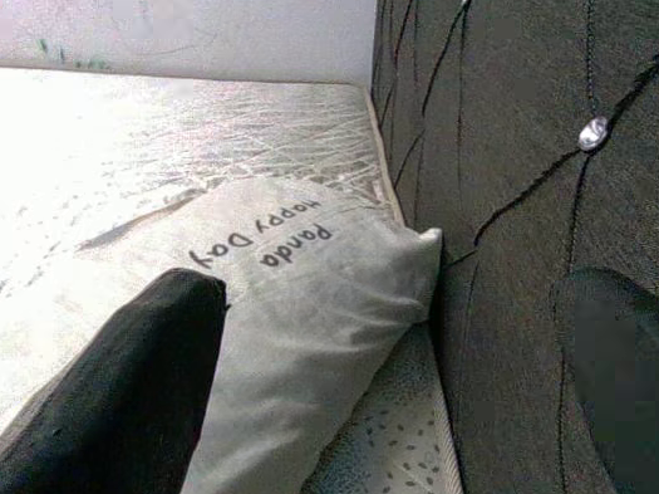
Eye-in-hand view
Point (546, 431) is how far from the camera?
Approximately 29 centimeters
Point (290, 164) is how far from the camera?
Approximately 93 centimeters
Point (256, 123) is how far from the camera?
Approximately 106 centimeters
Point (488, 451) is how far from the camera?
Approximately 38 centimeters
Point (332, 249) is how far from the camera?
Approximately 48 centimeters
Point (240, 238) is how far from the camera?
Approximately 47 centimeters
